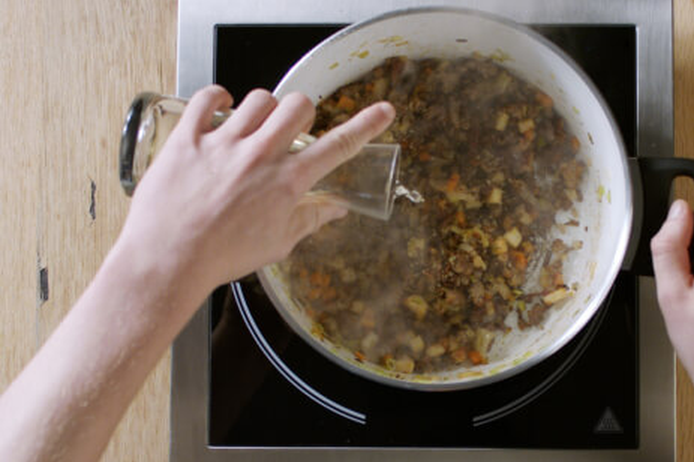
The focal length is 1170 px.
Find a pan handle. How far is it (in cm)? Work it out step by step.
Location: (658, 207)
Endpoints: (652, 273), (667, 156)
Size in the image = √((667 − 652)² + (273 − 156)²) = 118 px
Physical size ≈ 7.1 cm
Depth = focal length × physical size ÷ size in the image = 1170 × 7.1 ÷ 118 = 70.4 cm
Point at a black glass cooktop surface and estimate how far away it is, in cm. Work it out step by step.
Location: (394, 416)
Endpoints: (212, 323), (634, 317)
Size in the image = √((634 − 212)² + (323 − 317)²) = 422 px
Physical size ≈ 27.5 cm
Depth = focal length × physical size ÷ size in the image = 1170 × 27.5 ÷ 422 = 76.2 cm
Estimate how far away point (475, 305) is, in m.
0.771
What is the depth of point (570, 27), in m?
0.768
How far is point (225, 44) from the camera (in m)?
0.770
